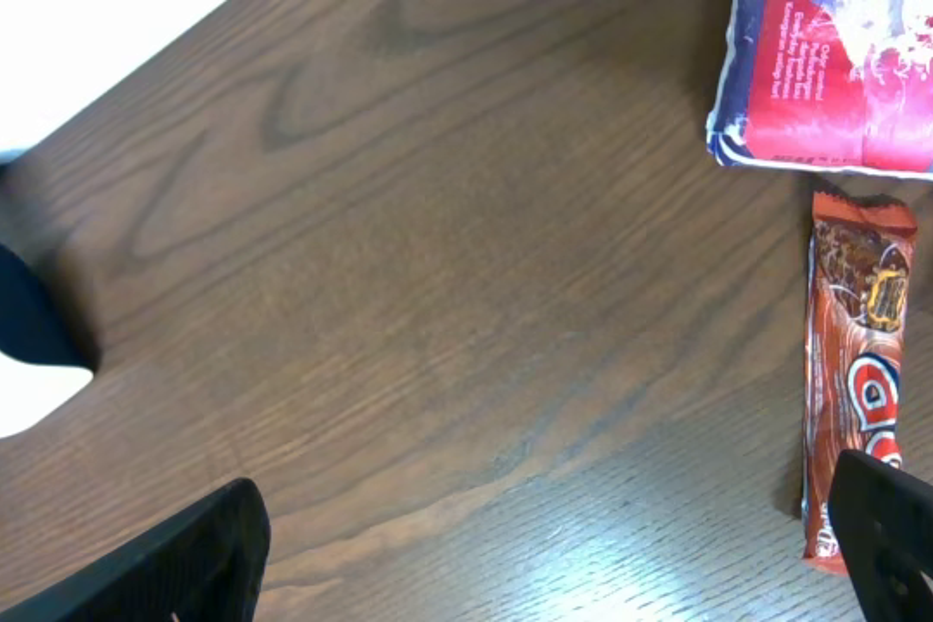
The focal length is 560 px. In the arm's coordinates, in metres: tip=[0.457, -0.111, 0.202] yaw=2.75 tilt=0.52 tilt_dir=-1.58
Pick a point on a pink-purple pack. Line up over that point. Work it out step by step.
Pink-purple pack: pixel (883, 87)
Where the gripper would land: (612, 393)
Error right in the image: about 0.111 m
Error up in the image: about 0.130 m
Image right, in the arm's axes = (cos(yaw), sin(yaw)) = (cos(2.75), sin(2.75)) = (-0.924, 0.382)
Image up, in the arm's axes = (-sin(yaw), cos(yaw)) = (-0.382, -0.924)
Move = error right * image right + error up * image up = 0.111 * (-0.924, 0.382) + 0.130 * (-0.382, -0.924) = (-0.152, -0.078) m
New position = tip + move = (0.457, -0.111) + (-0.152, -0.078) = (0.305, -0.189) m
Distance to move = sqrt((-0.152)^2 + (-0.078)^2) = 0.171 m
Lined up before moving (within 0.02 m)? 0.171 >= 0.02, so no
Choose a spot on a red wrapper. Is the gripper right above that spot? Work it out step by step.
Red wrapper: pixel (864, 234)
Where the gripper would land: (612, 393)
Error right in the image: about 0.120 m
Error up in the image: about 0.081 m
Image right, in the arm's axes = (cos(yaw), sin(yaw)) = (cos(2.75), sin(2.75)) = (-0.924, 0.382)
Image up, in the arm's axes = (-sin(yaw), cos(yaw)) = (-0.382, -0.924)
Move = error right * image right + error up * image up = 0.120 * (-0.924, 0.382) + 0.081 * (-0.382, -0.924) = (-0.142, -0.029) m
New position = tip + move = (0.457, -0.111) + (-0.142, -0.029) = (0.315, -0.140) m
Distance to move = sqrt((-0.142)^2 + (-0.029)^2) = 0.145 m
Lined up (within 0.02 m)? 0.145 >= 0.02, so no
